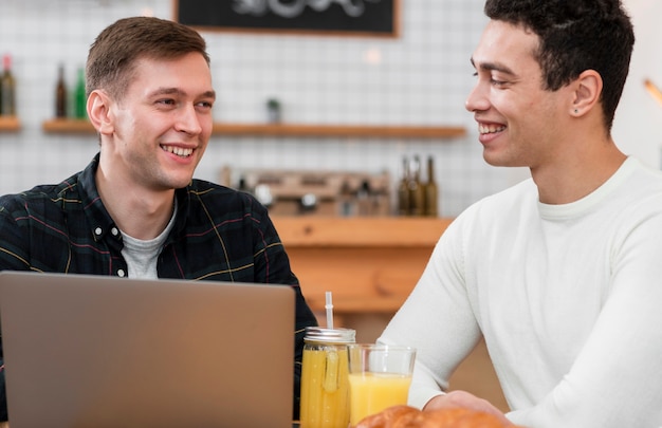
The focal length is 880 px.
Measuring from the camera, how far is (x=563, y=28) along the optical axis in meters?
1.45

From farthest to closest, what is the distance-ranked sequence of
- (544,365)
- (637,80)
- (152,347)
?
(637,80)
(544,365)
(152,347)

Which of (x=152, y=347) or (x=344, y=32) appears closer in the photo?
(x=152, y=347)

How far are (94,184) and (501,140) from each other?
831mm

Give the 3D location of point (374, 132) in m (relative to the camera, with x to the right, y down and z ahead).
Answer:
(0.23, -0.42, 4.57)

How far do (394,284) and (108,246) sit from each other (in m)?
2.01

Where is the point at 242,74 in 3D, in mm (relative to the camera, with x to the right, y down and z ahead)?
(-465, -735, 4613)

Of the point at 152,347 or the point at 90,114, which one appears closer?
the point at 152,347

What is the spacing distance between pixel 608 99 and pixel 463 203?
10.8 ft

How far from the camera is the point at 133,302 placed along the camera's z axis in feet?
3.43

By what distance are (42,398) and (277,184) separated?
3454 mm

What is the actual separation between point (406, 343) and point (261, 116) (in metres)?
3.19

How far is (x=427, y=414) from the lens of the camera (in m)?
0.95

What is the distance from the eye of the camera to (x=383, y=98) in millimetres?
4691

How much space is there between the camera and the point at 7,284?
1070mm

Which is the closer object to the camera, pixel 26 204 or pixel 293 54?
pixel 26 204

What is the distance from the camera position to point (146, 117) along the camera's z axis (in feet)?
5.71

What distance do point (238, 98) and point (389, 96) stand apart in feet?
2.64

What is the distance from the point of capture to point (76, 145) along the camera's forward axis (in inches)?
179

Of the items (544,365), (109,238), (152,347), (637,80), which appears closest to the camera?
(152,347)

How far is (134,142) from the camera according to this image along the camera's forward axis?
5.78ft

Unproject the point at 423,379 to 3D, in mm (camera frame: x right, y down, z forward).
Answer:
(155, 278, 1470)

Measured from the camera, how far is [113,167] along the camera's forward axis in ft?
5.98
